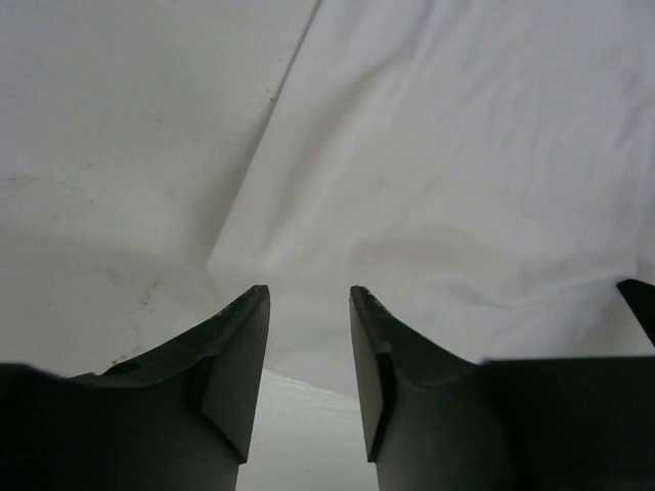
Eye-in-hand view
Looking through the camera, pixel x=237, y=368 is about 101 millimetres away.
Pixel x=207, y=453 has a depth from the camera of 75 millimetres.
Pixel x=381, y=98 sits 263 millimetres from the camera.
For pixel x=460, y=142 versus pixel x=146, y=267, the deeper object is pixel x=460, y=142.
